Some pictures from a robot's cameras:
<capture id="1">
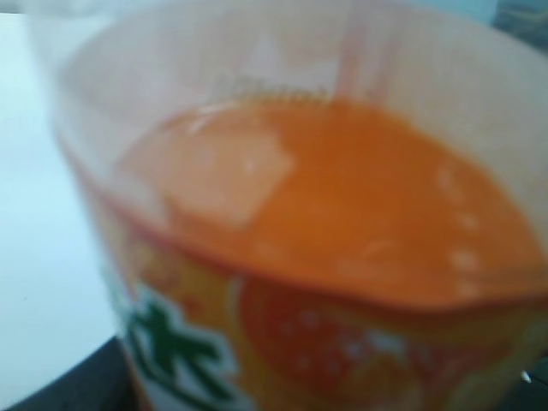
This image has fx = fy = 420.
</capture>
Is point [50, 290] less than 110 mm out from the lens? No.
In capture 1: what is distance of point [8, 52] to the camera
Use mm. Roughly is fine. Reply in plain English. 412 mm, roughly.
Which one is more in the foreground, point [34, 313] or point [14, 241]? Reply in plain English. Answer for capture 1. Point [34, 313].
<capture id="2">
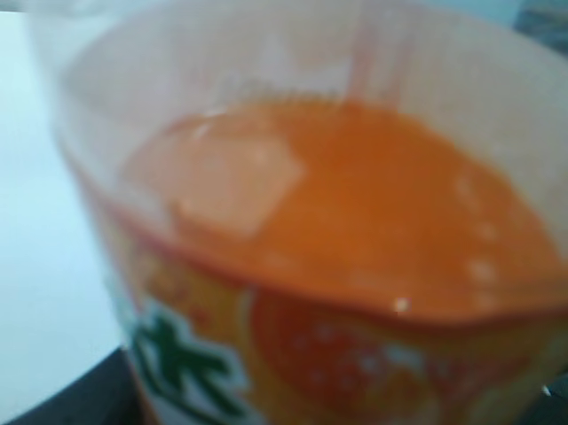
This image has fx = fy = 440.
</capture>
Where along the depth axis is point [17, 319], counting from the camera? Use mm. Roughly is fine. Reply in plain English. It's 193 mm away.
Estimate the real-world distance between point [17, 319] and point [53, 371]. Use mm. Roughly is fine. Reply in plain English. Roughly 35 mm.
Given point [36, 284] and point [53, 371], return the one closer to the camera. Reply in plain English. Pretty sure it's point [53, 371].
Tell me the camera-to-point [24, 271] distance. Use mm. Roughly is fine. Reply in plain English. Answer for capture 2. Somewhere near 214 mm.
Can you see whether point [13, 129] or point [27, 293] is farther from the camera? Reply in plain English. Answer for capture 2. Point [13, 129] lies farther out.
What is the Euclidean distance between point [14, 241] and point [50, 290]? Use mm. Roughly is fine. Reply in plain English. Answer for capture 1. ~44 mm
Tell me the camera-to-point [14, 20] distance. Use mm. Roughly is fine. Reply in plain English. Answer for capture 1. Roughly 476 mm.
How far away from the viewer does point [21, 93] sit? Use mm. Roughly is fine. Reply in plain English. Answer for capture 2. Close to 353 mm.
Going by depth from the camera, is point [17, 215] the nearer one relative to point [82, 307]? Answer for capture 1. No.
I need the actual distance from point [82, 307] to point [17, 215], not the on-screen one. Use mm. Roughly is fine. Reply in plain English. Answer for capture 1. That's roughly 82 mm.
